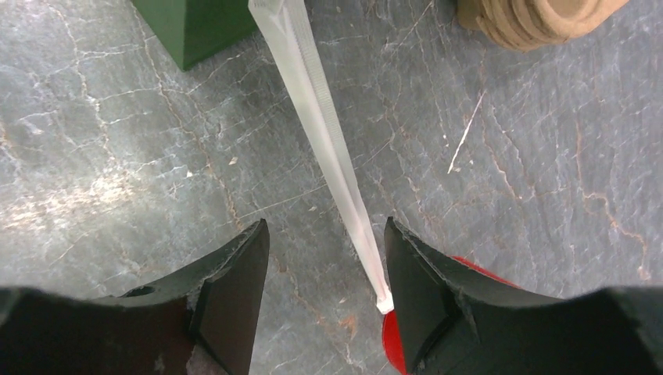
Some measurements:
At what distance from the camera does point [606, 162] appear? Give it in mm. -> 333
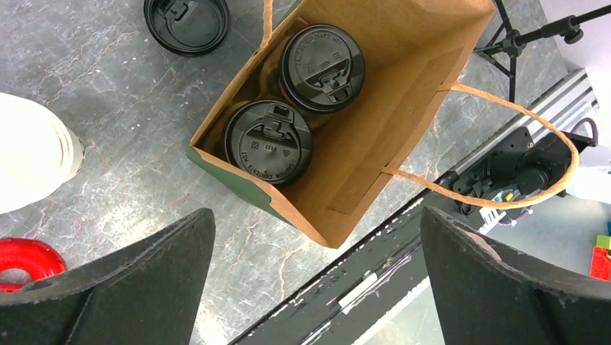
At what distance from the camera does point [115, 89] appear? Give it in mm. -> 416
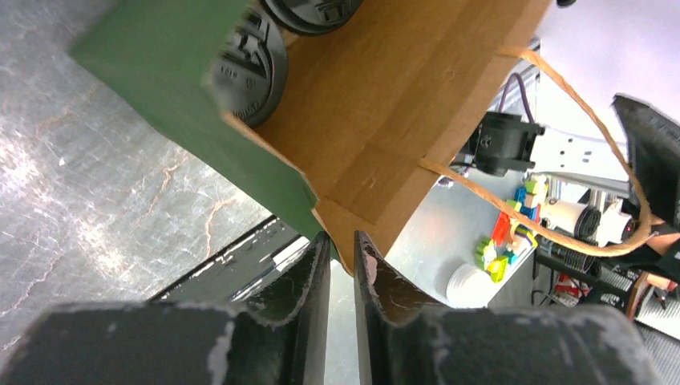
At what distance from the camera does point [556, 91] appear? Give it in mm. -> 723
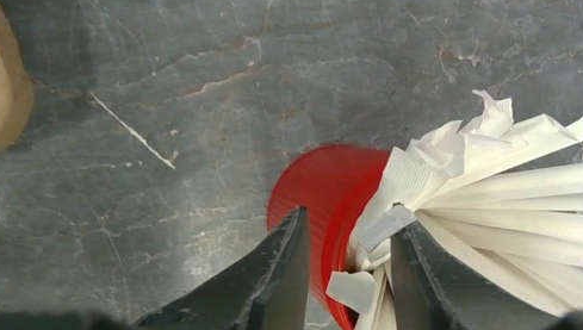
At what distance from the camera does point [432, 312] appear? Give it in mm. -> 76
